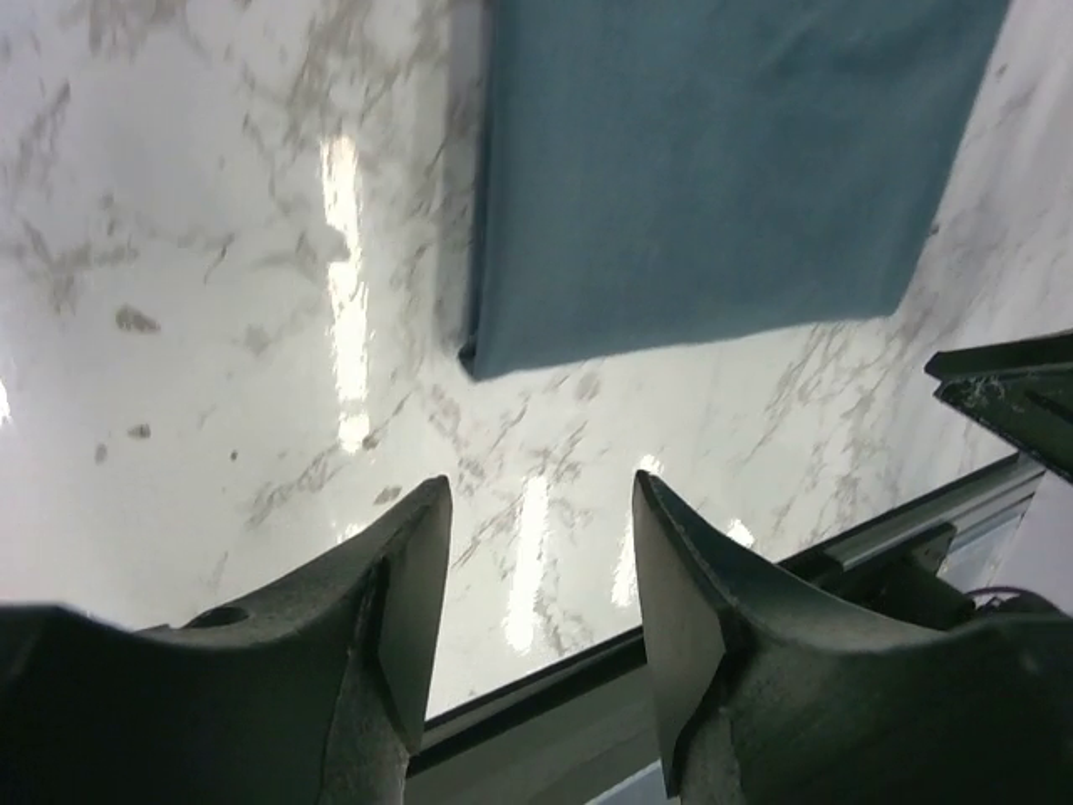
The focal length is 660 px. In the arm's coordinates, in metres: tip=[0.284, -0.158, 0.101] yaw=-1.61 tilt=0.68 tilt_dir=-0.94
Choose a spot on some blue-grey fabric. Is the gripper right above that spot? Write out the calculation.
Blue-grey fabric: pixel (713, 168)
Where the gripper would land: (388, 351)
Error right in the image ≈ 0.133 m
Error up in the image ≈ 0.049 m
Image right, in the arm's axes = (cos(yaw), sin(yaw)) = (cos(-1.61), sin(-1.61)) = (-0.039, -0.999)
Image up, in the arm's axes = (-sin(yaw), cos(yaw)) = (0.999, -0.039)
Move = error right · image right + error up · image up = 0.133 · (-0.039, -0.999) + 0.049 · (0.999, -0.039) = (0.044, -0.135) m
Target = tip + move = (0.284, -0.158) + (0.044, -0.135) = (0.328, -0.293) m
Length of the move = √(0.044² + (-0.135)²) = 0.142 m
Lined up (within 0.02 m)? 0.142 ≥ 0.02, so no
